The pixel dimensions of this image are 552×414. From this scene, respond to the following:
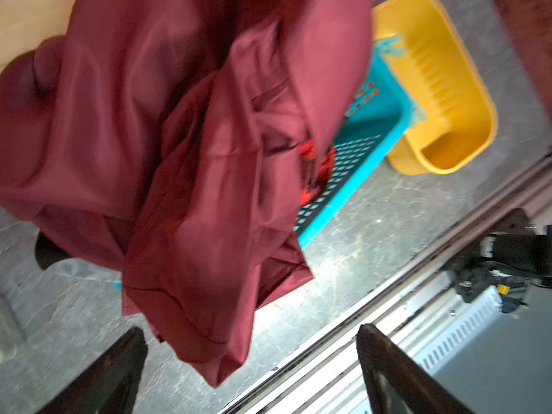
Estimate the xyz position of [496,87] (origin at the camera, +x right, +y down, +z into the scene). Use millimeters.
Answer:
(420, -216, 494)

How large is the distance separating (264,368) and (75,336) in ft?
0.784

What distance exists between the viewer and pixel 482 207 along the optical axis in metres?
0.459

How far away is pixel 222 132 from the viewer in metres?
0.101

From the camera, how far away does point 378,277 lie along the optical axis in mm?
384

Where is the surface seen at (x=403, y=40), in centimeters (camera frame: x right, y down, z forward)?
(21.6, -27.0, 42.5)

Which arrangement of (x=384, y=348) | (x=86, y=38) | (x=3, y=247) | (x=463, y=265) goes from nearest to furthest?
(x=384, y=348) → (x=86, y=38) → (x=3, y=247) → (x=463, y=265)

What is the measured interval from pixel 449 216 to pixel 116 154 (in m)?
0.497

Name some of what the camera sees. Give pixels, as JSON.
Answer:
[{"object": "maroon shirt", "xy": [220, 351]}]

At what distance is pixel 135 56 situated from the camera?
14.3 cm

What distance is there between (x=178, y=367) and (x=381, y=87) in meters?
0.410

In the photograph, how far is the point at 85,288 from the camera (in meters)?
0.259

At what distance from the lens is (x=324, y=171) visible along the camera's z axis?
11.31 inches

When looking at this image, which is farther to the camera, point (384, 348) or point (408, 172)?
point (408, 172)

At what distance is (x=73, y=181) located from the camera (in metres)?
0.126

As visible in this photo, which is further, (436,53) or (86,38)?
(436,53)

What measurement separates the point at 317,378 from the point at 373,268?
17.2 centimetres

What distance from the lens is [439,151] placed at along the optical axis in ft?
1.366
